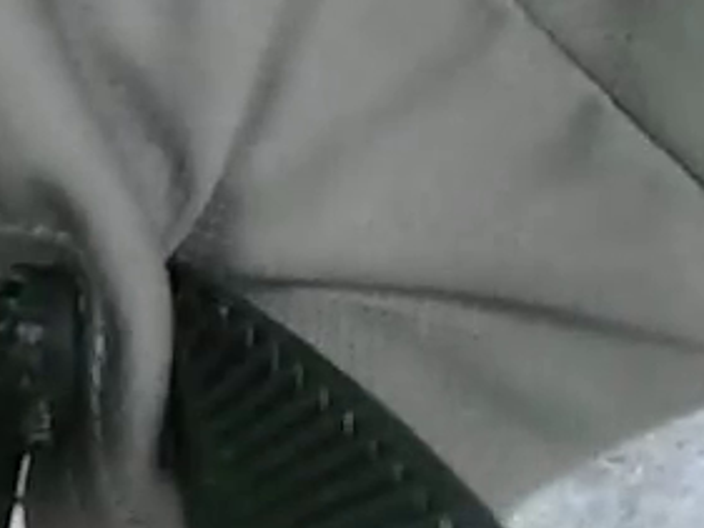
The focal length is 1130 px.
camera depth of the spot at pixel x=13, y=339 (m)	0.11
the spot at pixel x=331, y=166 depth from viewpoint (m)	0.13
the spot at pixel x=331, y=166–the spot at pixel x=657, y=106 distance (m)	0.04
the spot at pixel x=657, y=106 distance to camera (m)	0.14
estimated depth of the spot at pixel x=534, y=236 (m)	0.14
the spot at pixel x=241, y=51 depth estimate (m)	0.12
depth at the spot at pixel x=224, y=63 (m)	0.12
